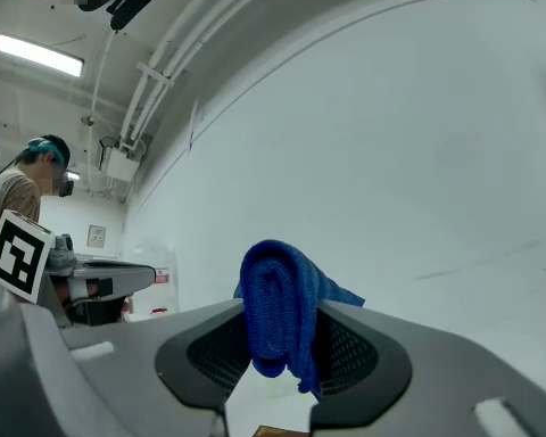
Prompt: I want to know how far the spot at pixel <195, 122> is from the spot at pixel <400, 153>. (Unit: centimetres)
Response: 166.9 centimetres

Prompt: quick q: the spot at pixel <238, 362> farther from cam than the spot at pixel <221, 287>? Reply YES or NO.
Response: NO

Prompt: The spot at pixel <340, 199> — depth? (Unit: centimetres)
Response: 45.2 centimetres

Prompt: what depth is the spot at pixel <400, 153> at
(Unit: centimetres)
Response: 35.9 centimetres

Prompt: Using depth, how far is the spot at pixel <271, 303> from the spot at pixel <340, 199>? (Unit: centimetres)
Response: 41.9 centimetres

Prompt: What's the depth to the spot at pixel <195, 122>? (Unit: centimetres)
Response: 141.7 centimetres

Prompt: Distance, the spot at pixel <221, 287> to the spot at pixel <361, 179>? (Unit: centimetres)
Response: 69.6 centimetres

